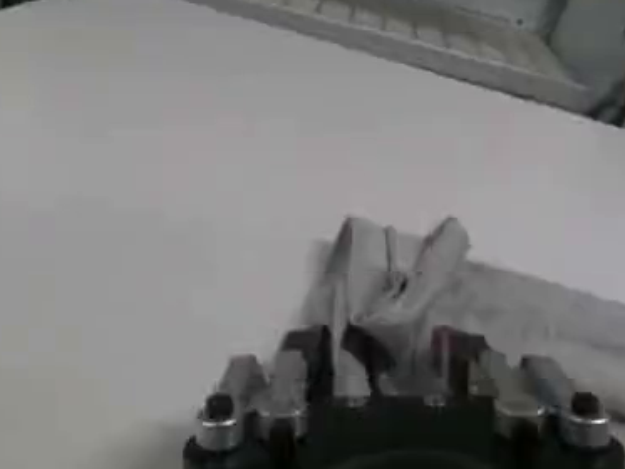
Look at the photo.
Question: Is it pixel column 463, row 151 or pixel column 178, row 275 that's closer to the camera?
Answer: pixel column 178, row 275

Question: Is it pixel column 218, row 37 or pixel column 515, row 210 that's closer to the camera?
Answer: pixel column 515, row 210

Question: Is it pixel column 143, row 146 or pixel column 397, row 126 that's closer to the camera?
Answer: pixel column 143, row 146

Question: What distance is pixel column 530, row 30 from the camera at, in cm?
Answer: 119.7

